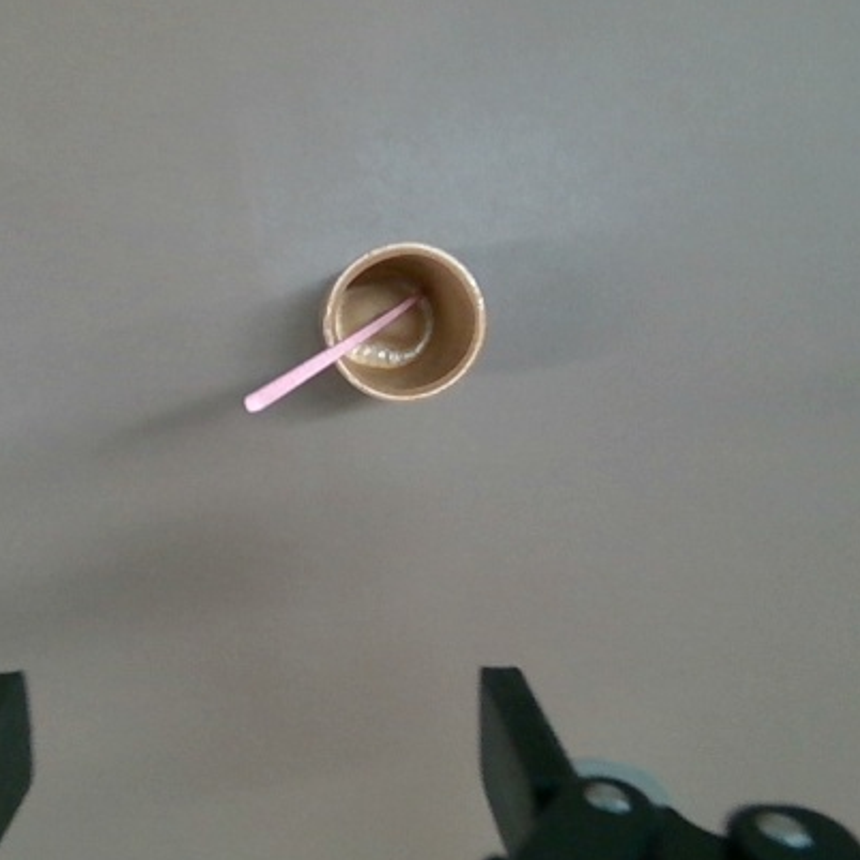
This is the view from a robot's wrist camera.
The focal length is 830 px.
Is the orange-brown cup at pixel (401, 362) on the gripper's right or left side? Right
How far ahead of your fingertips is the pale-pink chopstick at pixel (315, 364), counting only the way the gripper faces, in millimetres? 237 millimetres
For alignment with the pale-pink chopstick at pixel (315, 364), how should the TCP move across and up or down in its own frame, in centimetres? Right: 1.6 centimetres, up: 4.4 centimetres
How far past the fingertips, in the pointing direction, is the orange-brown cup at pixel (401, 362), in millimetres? 367 millimetres
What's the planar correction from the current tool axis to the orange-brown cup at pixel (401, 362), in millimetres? Right: 72 millimetres, up: 34 millimetres
